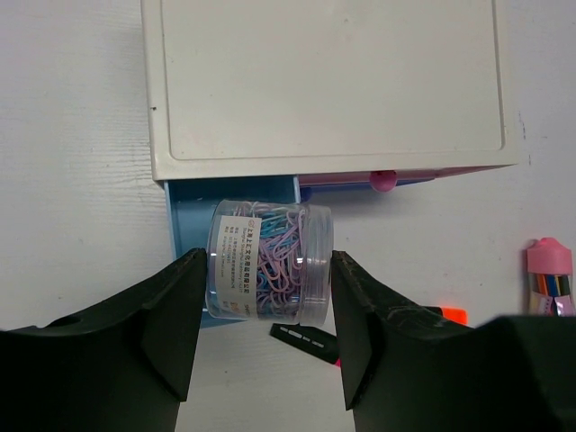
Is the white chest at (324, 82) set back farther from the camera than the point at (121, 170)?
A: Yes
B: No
B
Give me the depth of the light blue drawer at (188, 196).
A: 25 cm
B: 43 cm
A
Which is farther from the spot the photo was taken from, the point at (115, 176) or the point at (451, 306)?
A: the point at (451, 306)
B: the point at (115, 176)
A
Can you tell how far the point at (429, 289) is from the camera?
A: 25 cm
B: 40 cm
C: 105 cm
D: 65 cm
B
